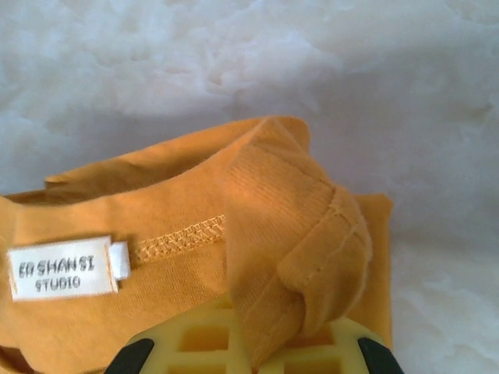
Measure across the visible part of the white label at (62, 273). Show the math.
True size ≈ 1.7 cm
Endpoints: (58, 243), (65, 297)
Size in pixels = √((65 − 58)² + (297 − 243)²) = 54 px
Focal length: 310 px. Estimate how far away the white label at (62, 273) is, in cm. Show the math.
Depth = focal length × true size / size in pixels = 310 × 1.7 / 54 = 9.8 cm
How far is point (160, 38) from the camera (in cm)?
23.1
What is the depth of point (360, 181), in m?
0.169
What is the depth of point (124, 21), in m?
0.247
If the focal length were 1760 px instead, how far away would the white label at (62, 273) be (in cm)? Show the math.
Depth = focal length × true size / size in pixels = 1760 × 1.7 / 54 = 55.4 cm
